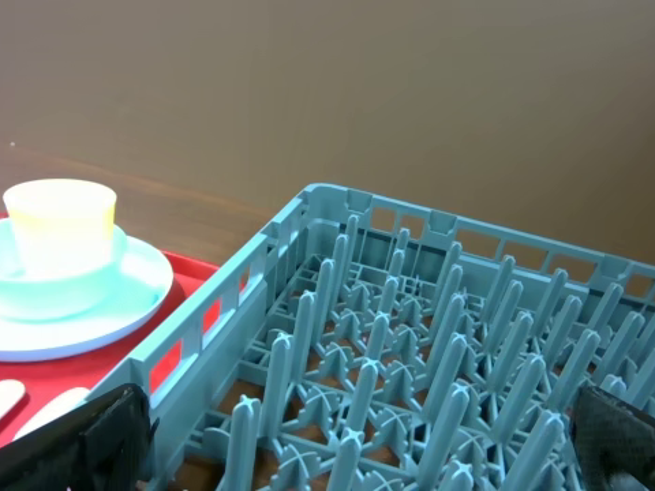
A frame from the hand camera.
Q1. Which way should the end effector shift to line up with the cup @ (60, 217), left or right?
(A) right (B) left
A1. B

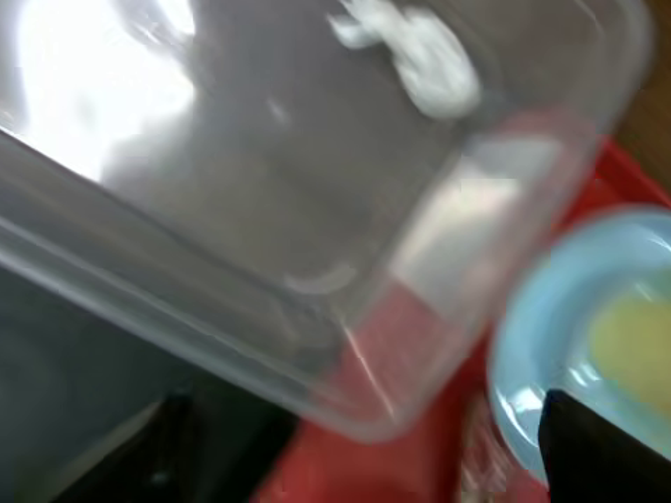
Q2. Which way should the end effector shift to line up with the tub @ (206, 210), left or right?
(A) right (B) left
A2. B

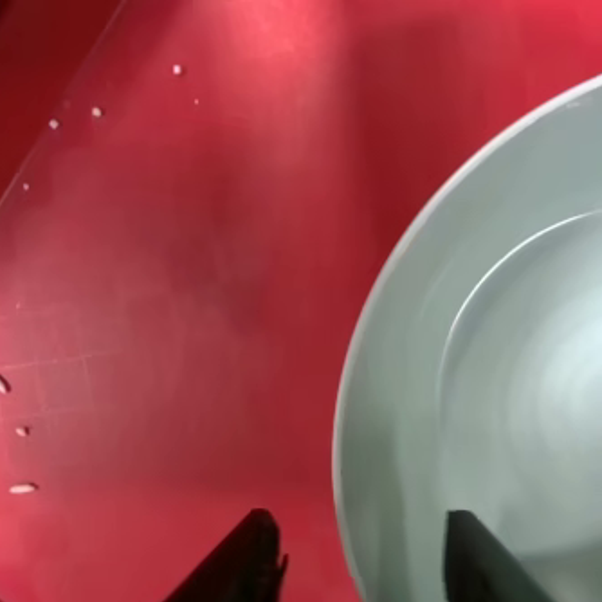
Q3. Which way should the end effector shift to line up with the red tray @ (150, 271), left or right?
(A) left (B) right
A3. A

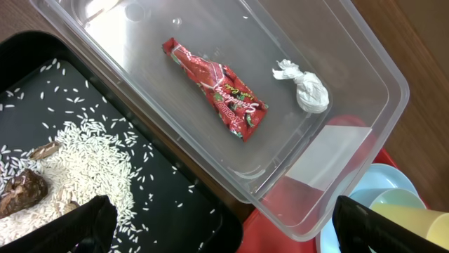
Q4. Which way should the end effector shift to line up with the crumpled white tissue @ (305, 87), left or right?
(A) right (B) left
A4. A

